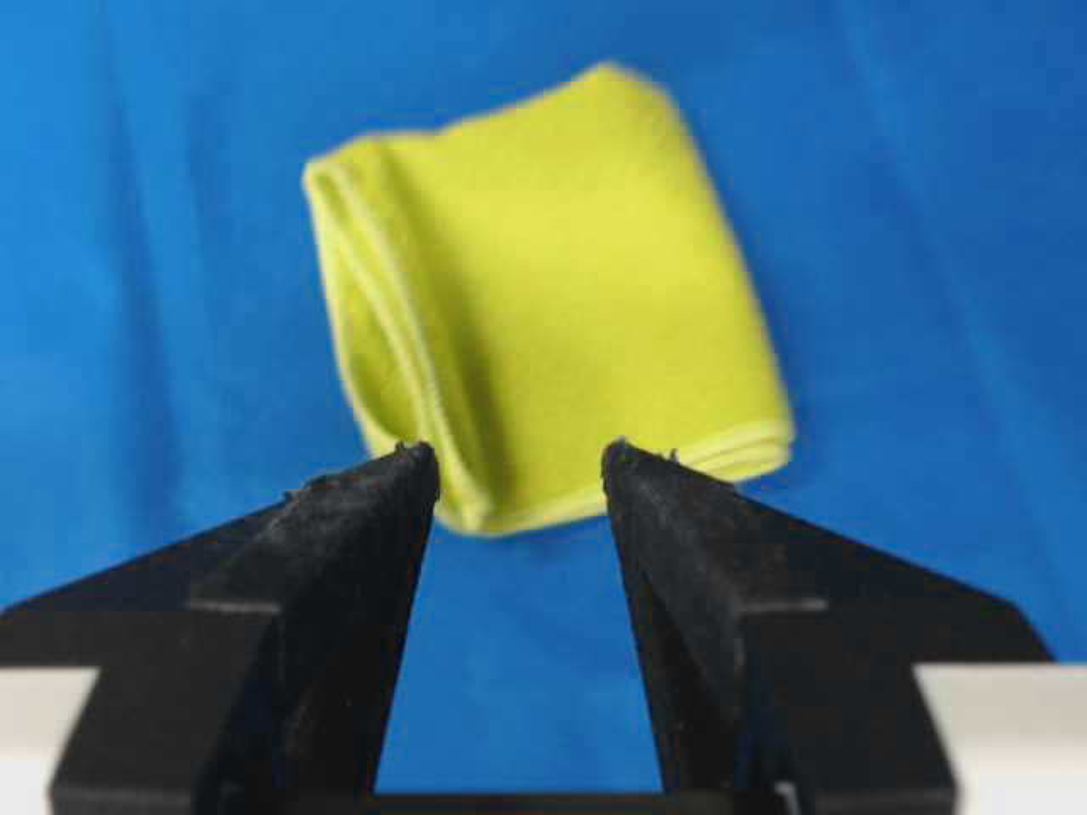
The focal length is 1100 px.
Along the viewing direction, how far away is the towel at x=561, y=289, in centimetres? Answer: 38.1
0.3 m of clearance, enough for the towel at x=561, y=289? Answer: Yes.
